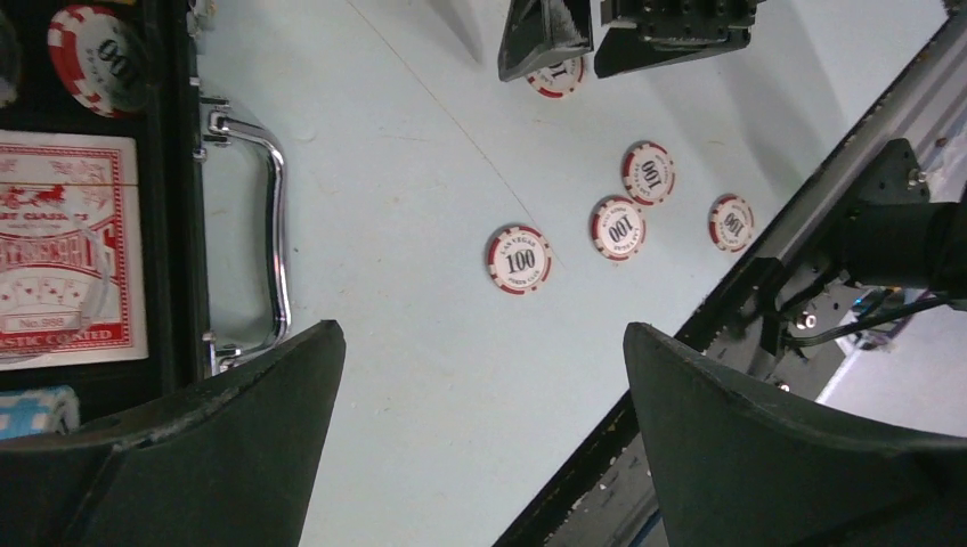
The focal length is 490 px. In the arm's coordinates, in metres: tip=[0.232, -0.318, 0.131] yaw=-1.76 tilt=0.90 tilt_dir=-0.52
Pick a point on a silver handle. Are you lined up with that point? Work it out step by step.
Silver handle: at (226, 128)
Going straight down, the gripper lands at: (396, 297)
Gap right in the picture ≈ -0.077 m
Gap up in the picture ≈ 0.077 m
Picture right, in the arm's axes = (cos(yaw), sin(yaw)) = (cos(-1.76), sin(-1.76)) = (-0.188, -0.982)
Picture up, in the arm's axes = (-sin(yaw), cos(yaw)) = (0.982, -0.188)
Move = gap right × picture right + gap up × picture up = -0.077 × (-0.188, -0.982) + 0.077 × (0.982, -0.188) = (0.090, 0.061) m
Target = tip + move = (0.232, -0.318) + (0.090, 0.061) = (0.322, -0.257) m
Distance to move = √(0.090² + 0.061²) = 0.109 m
Lined up (within 0.02 m)? 0.109 ≥ 0.02, so no
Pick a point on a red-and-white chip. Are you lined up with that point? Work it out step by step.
Red-and-white chip: at (518, 256)
Going straight down, the gripper lands at: (396, 297)
Gap right in the picture ≈ 0.072 m
Gap up in the picture ≈ 0.021 m
Picture right, in the arm's axes = (cos(yaw), sin(yaw)) = (cos(-1.76), sin(-1.76)) = (-0.188, -0.982)
Picture up, in the arm's axes = (-sin(yaw), cos(yaw)) = (0.982, -0.188)
Move = gap right × picture right + gap up × picture up = 0.072 × (-0.188, -0.982) + 0.021 × (0.982, -0.188) = (0.007, -0.075) m
Target = tip + move = (0.232, -0.318) + (0.007, -0.075) = (0.239, -0.393) m
Distance to move = √(0.007² + (-0.075)²) = 0.075 m
Lined up (within 0.02 m)? 0.075 ≥ 0.02, so no
